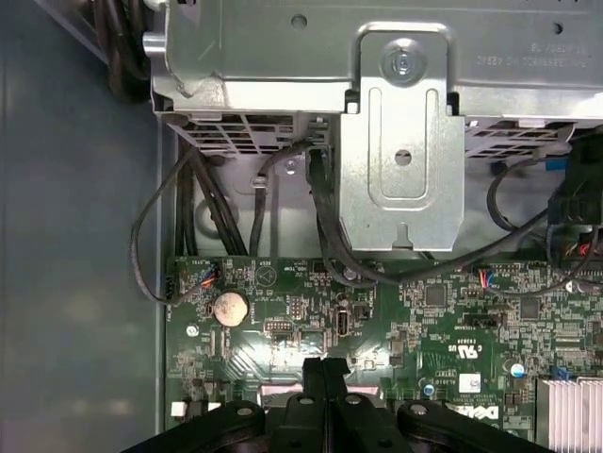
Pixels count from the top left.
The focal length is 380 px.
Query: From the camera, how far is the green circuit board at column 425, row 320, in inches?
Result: It's roughly 8.9 inches from the lens.
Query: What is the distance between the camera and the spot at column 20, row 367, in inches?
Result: 4.4 inches or so.
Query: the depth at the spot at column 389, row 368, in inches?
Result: 8.9 inches from the camera.
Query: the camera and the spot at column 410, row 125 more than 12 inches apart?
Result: no
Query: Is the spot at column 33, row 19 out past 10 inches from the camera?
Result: no
